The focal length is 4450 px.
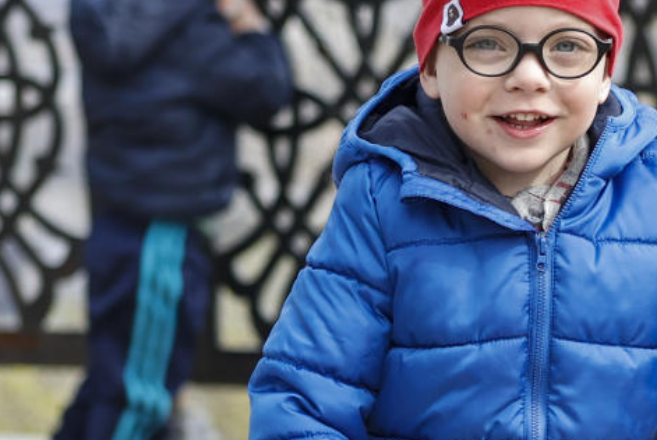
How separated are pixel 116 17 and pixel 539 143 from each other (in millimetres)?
5461

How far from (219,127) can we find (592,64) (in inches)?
220

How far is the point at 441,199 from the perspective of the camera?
512cm

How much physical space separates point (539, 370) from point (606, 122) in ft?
1.44

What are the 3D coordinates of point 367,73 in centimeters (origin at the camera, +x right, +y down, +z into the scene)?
(9, -35, 1079)

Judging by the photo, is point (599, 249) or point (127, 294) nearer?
point (599, 249)

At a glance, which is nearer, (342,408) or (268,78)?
(342,408)

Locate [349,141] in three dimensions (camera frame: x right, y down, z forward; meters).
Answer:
(0.03, -0.09, 5.38)

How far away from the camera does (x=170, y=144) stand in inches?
419

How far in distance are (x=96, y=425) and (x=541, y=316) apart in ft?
18.9

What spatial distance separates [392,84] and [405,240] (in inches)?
17.5

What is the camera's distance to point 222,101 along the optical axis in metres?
10.6

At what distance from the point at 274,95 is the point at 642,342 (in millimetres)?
5396

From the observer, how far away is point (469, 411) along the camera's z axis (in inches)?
200

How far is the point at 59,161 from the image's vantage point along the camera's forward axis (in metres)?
11.7

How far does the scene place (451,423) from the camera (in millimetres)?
5098

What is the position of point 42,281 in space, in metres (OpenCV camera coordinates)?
(-0.74, 0.16, 11.60)

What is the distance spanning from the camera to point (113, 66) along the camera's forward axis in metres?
10.6

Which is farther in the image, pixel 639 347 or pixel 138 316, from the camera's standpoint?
pixel 138 316

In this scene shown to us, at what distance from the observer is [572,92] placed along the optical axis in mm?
5145

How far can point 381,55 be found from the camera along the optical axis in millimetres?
10846
